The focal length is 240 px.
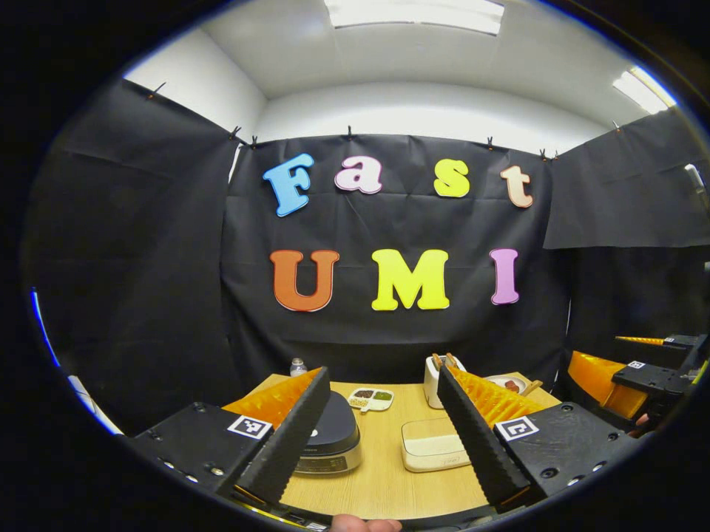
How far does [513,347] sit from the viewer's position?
833 millimetres

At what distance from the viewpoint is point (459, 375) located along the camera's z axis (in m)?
0.114

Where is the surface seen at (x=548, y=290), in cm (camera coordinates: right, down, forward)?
(88.4, 12.8, 81.8)

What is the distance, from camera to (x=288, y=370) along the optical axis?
3.110 feet

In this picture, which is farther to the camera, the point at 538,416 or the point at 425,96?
the point at 425,96

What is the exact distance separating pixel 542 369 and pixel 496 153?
1305 mm

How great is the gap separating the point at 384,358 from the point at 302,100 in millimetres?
1798

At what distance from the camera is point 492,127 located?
1.037 metres

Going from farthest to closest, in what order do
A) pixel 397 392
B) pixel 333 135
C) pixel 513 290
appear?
pixel 333 135
pixel 513 290
pixel 397 392

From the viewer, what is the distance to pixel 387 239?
3.292 ft

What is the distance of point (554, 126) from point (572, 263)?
1.198 m

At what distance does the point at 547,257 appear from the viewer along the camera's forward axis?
84.4 cm

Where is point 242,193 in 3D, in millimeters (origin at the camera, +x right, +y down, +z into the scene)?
(-566, -393, 1018)

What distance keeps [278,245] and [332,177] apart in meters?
0.432

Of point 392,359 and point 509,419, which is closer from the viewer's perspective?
point 509,419

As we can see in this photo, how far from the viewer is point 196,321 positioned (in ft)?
2.652

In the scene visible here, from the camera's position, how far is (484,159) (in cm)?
97.9
